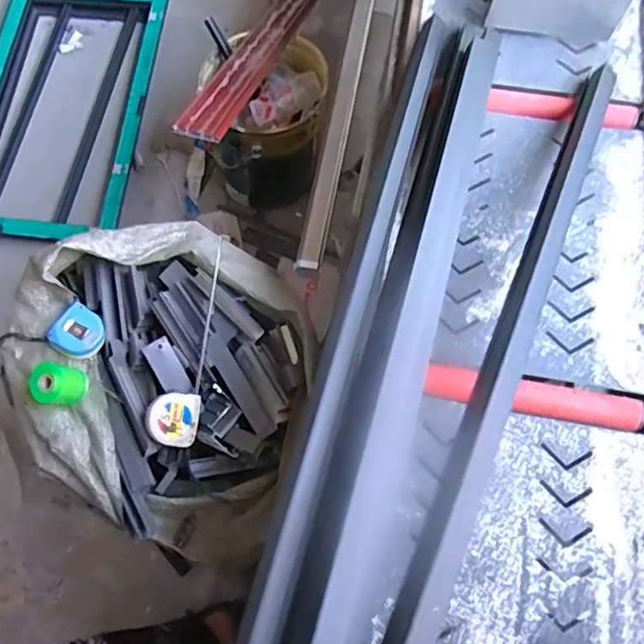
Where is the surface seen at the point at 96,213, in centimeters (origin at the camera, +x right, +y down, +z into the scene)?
(-64.3, -30.7, 162.9)

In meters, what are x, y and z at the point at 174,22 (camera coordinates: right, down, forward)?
(-0.540, -1.080, 2.136)

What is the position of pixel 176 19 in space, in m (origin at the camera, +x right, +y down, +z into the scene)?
(-0.534, -1.095, 2.150)

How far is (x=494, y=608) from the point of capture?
64.4cm

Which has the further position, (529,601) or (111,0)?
(111,0)

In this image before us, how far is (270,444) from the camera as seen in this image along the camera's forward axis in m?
0.793

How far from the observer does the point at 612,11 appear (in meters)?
0.900

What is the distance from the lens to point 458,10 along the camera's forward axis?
0.969 metres

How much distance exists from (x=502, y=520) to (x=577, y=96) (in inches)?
24.43

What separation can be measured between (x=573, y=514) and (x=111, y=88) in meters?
1.684

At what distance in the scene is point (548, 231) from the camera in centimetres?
71.5

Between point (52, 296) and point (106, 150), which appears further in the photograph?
point (106, 150)

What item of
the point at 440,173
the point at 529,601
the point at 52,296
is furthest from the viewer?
the point at 52,296

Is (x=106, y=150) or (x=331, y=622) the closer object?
(x=331, y=622)

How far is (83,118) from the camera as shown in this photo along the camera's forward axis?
1.771 m

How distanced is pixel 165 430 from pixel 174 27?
1.863 metres

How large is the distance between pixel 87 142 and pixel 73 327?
3.578ft

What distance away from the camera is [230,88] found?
1.194 m

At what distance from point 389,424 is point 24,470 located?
108.3 cm

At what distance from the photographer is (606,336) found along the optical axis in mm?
780

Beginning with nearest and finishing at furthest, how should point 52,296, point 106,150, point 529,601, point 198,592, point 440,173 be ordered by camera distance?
point 529,601, point 440,173, point 52,296, point 198,592, point 106,150

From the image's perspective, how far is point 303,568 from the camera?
0.502 m

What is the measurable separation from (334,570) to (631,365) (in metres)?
0.487
